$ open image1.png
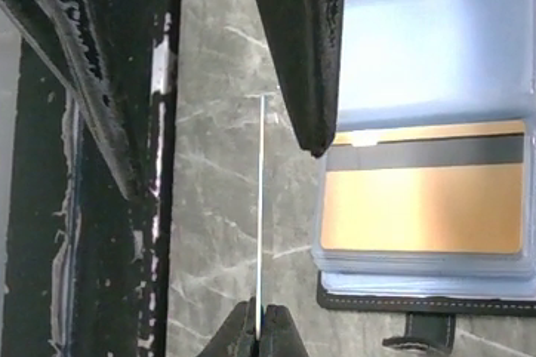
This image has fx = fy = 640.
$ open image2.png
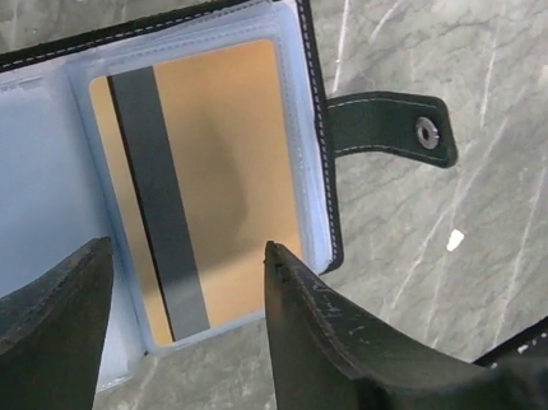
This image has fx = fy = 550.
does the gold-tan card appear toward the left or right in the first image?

right

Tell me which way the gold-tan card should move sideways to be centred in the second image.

right

